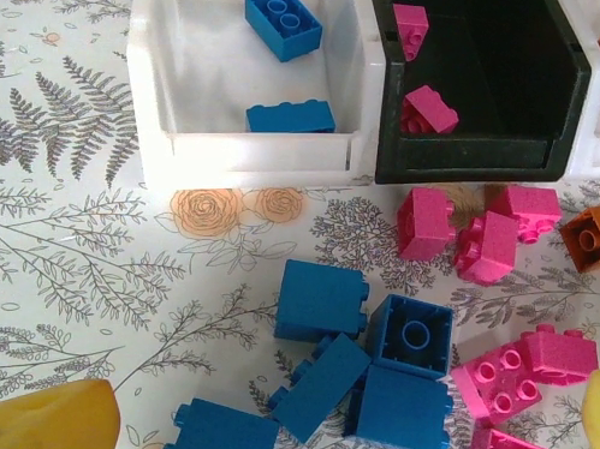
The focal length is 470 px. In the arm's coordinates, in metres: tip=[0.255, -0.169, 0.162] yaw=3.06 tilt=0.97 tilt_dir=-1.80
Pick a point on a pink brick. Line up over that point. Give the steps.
Pink brick: at (426, 233)
Where the gripper would land: (285, 446)
Gap right in the image ≈ 0.067 m
Gap up in the image ≈ 0.102 m
Image right, in the arm's axes = (cos(yaw), sin(yaw)) = (cos(3.06), sin(3.06)) = (-0.997, 0.082)
Image up, in the arm's axes = (-sin(yaw), cos(yaw)) = (-0.082, -0.997)
Move = gap right × image right + gap up × image up = 0.067 × (-0.997, 0.082) + 0.102 × (-0.082, -0.997) = (-0.075, -0.096) m
New position = tip + move = (0.255, -0.169) + (-0.075, -0.096) = (0.180, -0.265) m
Distance to move = √((-0.075)² + (-0.096)²) = 0.122 m
Lined up before the move (within 0.02 m)? 0.122 ≥ 0.02, so no
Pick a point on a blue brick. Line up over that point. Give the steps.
Blue brick: at (279, 17)
Where the gripper would land: (285, 446)
Gap right in the image ≈ -0.019 m
Gap up in the image ≈ 0.258 m
Image right, in the arm's axes = (cos(yaw), sin(yaw)) = (cos(3.06), sin(3.06)) = (-0.997, 0.082)
Image up, in the arm's axes = (-sin(yaw), cos(yaw)) = (-0.082, -0.997)
Move = gap right × image right + gap up × image up = -0.019 × (-0.997, 0.082) + 0.258 × (-0.082, -0.997) = (-0.002, -0.259) m
New position = tip + move = (0.255, -0.169) + (-0.002, -0.259) = (0.253, -0.428) m
Distance to move = √((-0.002)² + (-0.259)²) = 0.259 m
Lined up before the move (within 0.02 m)? 0.259 ≥ 0.02, so no
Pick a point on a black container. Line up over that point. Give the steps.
Black container: at (503, 59)
Where the gripper would land: (285, 446)
Gap right in the image ≈ 0.137 m
Gap up in the image ≈ 0.245 m
Image right, in the arm's axes = (cos(yaw), sin(yaw)) = (cos(3.06), sin(3.06)) = (-0.997, 0.082)
Image up, in the arm's axes = (-sin(yaw), cos(yaw)) = (-0.082, -0.997)
Move = gap right × image right + gap up × image up = 0.137 × (-0.997, 0.082) + 0.245 × (-0.082, -0.997) = (-0.157, -0.233) m
New position = tip + move = (0.255, -0.169) + (-0.157, -0.233) = (0.098, -0.402) m
Distance to move = √((-0.157)² + (-0.233)²) = 0.281 m
Lined up before the move (within 0.02 m)? 0.281 ≥ 0.02, so no
